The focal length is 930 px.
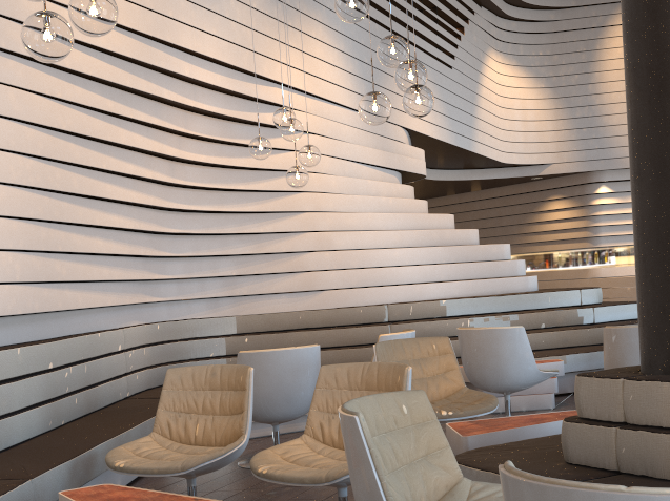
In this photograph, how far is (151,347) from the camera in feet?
24.9

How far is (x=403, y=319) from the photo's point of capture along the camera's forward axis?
8.70m

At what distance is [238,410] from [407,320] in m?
4.38

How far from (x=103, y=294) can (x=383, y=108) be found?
2.80 m

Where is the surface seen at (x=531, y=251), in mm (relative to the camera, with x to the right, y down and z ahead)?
(3643, 25, 17165)

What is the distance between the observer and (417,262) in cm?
914

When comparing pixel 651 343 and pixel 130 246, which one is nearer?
pixel 651 343

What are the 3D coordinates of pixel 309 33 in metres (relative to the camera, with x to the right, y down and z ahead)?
(-0.23, -1.99, 8.66)

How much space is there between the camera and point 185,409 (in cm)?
476

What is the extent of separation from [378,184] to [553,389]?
3.08 metres

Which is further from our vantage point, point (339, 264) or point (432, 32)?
point (432, 32)

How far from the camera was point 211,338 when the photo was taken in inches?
319

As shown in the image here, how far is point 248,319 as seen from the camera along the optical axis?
8.27 meters

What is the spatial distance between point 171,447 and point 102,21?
2.24m

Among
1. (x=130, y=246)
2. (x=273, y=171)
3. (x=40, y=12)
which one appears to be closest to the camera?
(x=40, y=12)

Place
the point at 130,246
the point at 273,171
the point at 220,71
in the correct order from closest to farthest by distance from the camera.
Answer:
1. the point at 130,246
2. the point at 220,71
3. the point at 273,171

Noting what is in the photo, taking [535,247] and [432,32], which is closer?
[432,32]

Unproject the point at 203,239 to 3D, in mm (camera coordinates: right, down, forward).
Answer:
(-1110, -85, 7875)

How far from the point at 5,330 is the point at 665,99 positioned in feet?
12.3

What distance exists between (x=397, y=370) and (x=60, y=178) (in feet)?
8.57

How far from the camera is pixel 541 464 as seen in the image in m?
3.72

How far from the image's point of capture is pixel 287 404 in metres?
5.77

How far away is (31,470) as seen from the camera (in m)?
4.26
